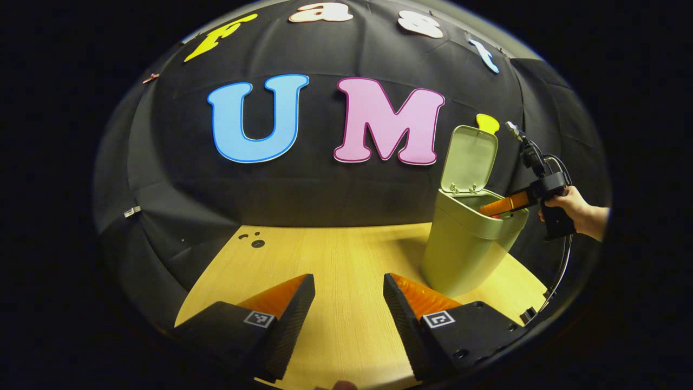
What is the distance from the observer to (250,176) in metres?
0.49

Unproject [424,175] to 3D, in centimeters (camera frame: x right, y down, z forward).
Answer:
(27.1, -9.6, 55.9)

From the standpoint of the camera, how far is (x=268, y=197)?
21.83 inches

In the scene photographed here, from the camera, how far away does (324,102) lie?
41.5 centimetres

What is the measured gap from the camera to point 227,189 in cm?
50.8

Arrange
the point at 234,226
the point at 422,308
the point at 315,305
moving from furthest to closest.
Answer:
the point at 234,226, the point at 315,305, the point at 422,308

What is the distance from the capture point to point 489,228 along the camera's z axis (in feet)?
0.74

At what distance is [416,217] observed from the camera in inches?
25.65

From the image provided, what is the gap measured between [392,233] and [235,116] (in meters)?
0.70

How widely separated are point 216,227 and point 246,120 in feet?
1.65

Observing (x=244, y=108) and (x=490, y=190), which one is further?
(x=490, y=190)

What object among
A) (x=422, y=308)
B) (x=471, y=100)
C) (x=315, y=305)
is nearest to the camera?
(x=422, y=308)

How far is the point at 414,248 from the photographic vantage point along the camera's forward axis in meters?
0.55

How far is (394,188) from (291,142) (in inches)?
14.68

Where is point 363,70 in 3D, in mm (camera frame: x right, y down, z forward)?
(50, -434, 375)

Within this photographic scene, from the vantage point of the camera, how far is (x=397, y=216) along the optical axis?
642 millimetres

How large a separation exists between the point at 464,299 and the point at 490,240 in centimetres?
22.5

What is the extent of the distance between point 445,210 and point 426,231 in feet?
1.09

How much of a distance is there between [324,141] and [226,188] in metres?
0.39

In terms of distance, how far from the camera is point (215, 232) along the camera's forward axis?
22.51 inches

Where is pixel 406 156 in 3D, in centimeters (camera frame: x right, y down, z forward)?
(19.4, -15.6, 52.0)
